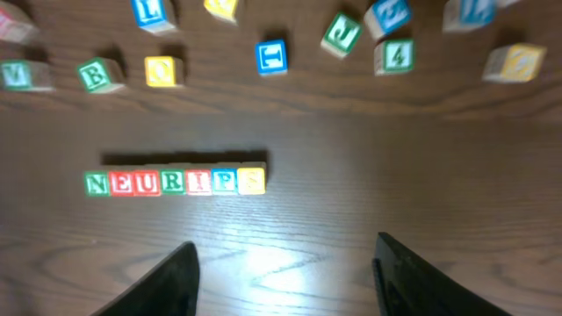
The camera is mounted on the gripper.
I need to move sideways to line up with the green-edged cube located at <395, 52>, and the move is 4.6 in right.
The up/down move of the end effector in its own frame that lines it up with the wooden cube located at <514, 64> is 1.5 in up.
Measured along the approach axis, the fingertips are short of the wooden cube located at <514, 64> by 8.8 in.
